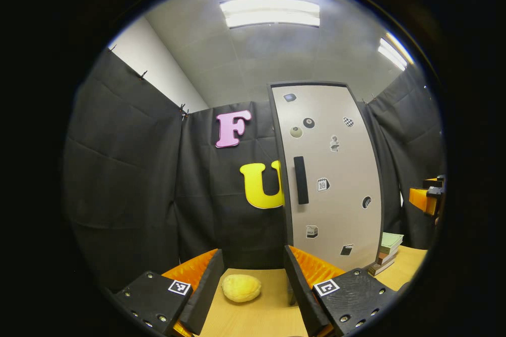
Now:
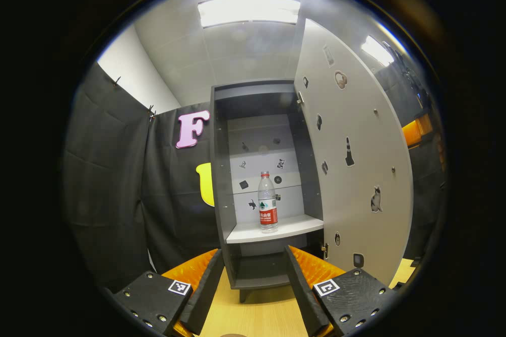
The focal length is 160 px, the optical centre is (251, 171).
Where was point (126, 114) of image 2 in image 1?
[158, 111]
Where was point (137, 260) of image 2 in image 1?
[165, 264]
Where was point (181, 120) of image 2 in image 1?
[219, 119]
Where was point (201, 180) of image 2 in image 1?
[246, 181]
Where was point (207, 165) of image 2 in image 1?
[256, 165]
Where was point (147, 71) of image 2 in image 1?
[174, 71]
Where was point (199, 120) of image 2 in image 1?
[240, 119]
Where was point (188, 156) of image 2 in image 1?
[231, 156]
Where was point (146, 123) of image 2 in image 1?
[179, 121]
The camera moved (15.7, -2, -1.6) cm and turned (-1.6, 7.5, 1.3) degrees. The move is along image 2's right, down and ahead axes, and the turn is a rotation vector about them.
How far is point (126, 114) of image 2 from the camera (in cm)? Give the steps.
Match in image 1: (158, 111)
Lens distortion: too large to triangulate
Estimated depth ~ 100.1 cm
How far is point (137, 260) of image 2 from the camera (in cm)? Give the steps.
Match in image 1: (165, 264)
Lens distortion: too large to triangulate
Estimated depth ~ 73.8 cm
